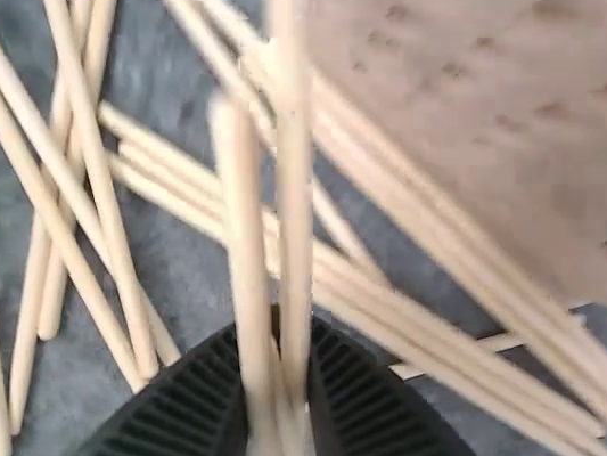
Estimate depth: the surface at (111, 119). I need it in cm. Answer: 15.8cm
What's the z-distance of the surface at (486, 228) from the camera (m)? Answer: 0.166m
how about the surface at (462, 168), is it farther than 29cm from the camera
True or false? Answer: false
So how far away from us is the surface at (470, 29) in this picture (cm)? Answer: 8.7cm
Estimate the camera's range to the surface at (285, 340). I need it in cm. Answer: 11.6cm
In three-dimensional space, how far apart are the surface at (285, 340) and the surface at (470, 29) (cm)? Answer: 7.3cm
